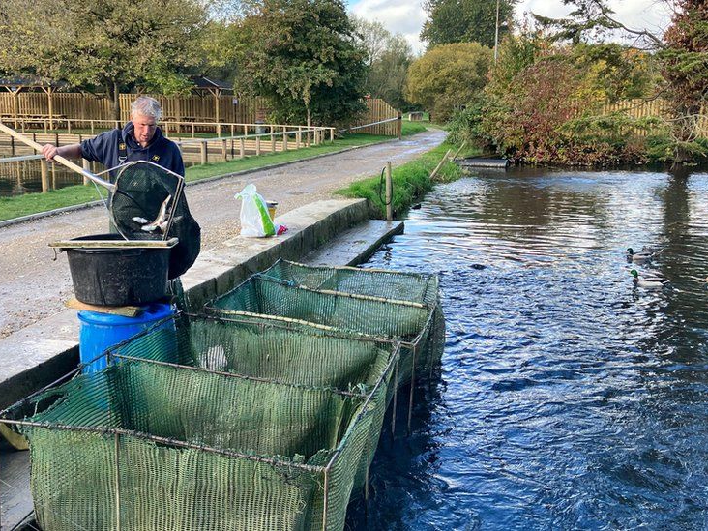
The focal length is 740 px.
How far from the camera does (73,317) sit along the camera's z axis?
5.83 metres

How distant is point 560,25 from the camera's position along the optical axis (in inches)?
1053

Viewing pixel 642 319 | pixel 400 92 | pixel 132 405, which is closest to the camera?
pixel 132 405

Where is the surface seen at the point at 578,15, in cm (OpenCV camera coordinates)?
(804, -892, 2645)

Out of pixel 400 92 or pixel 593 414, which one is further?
pixel 400 92

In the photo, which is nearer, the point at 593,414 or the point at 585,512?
the point at 585,512

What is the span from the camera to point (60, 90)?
1581 inches

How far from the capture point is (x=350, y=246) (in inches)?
442

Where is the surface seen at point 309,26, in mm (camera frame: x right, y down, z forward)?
(-1942, -10296, 31690)

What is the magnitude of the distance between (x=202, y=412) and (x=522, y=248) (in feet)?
29.0

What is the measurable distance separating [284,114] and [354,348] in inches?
1194

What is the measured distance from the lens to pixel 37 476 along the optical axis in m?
3.78

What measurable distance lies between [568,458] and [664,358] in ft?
8.23

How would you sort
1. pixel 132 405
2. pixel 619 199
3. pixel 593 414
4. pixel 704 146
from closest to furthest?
pixel 132 405 < pixel 593 414 < pixel 619 199 < pixel 704 146

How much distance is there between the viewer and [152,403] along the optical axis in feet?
15.2

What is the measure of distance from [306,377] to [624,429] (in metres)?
2.59

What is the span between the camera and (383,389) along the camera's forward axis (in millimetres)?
4469

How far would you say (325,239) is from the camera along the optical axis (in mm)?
11353

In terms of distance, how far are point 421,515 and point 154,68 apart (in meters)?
28.3

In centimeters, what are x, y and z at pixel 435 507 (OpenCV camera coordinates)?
(53, 158, 482)

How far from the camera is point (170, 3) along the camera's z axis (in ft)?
101

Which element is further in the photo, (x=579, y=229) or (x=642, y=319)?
(x=579, y=229)

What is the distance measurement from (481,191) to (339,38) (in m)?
15.8
